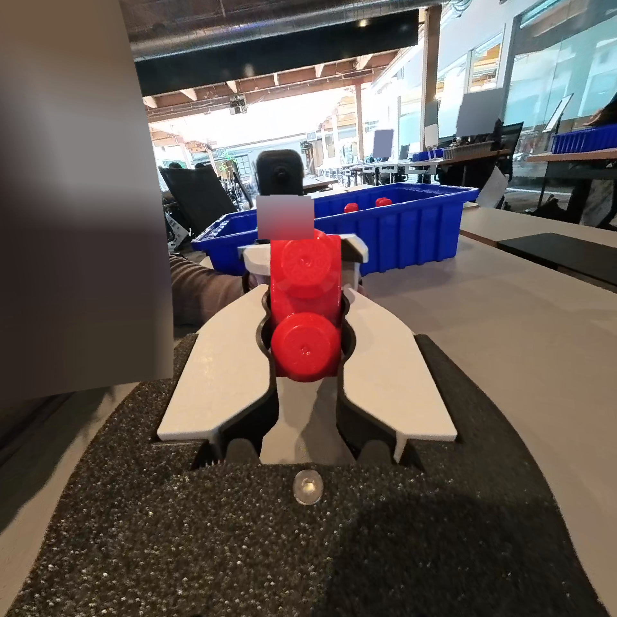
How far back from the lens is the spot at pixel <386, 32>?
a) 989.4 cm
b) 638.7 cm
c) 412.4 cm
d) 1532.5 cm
c) 412.4 cm
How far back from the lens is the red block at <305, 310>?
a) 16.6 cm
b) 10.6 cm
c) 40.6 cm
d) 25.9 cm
b) 10.6 cm
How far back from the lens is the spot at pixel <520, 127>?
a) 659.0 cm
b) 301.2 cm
b) 301.2 cm
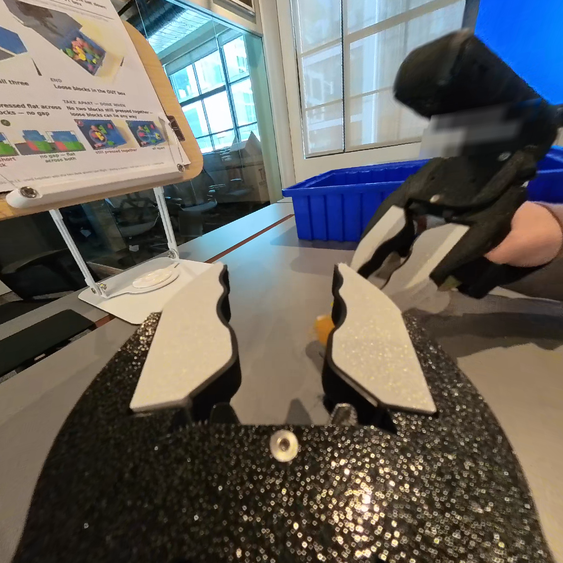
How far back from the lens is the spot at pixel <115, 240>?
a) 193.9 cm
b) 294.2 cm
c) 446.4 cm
b) 294.2 cm
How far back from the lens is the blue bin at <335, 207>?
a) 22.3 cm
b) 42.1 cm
b) 42.1 cm
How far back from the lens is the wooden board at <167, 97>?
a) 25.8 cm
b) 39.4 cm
b) 39.4 cm
